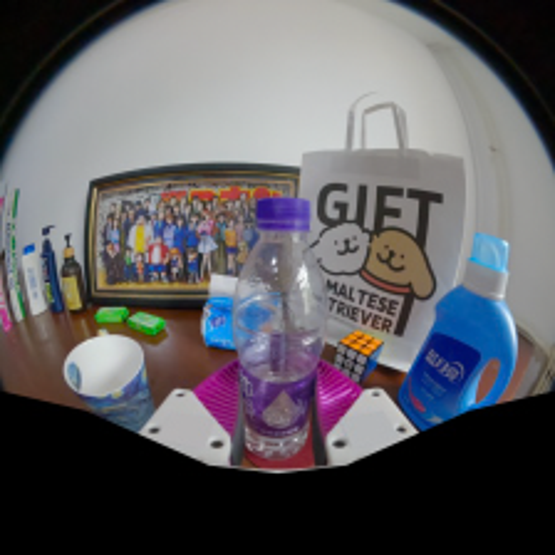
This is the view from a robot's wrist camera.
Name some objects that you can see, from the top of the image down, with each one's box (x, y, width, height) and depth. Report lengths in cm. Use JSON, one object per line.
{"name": "white gift bag", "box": [300, 102, 166, 270], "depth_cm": 28.0}
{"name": "framed group photo", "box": [84, 164, 216, 143], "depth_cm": 44.8}
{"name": "blue white packet", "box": [201, 297, 34, 52], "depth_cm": 34.8}
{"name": "green small packet", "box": [94, 307, 35, 18], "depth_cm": 36.1}
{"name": "green small packet", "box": [126, 312, 40, 22], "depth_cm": 35.8}
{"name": "rubik's cube", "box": [334, 332, 50, 50], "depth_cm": 26.6}

